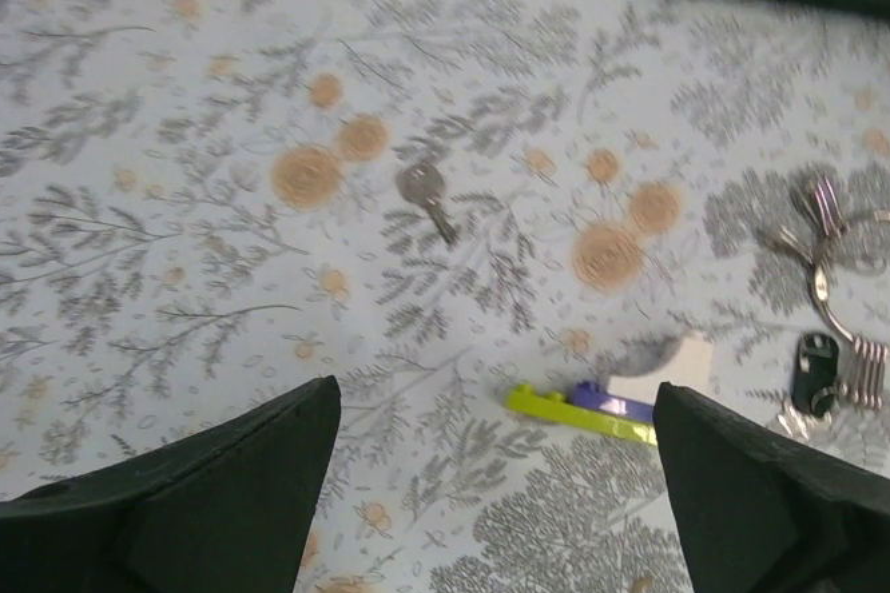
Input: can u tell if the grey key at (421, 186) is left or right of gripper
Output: To bring the tool in line with the grey key at (421, 186), nudge it left.
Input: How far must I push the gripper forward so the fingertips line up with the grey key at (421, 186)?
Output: For the fingertips to be even with the grey key at (421, 186), the arm must advance 8 inches.
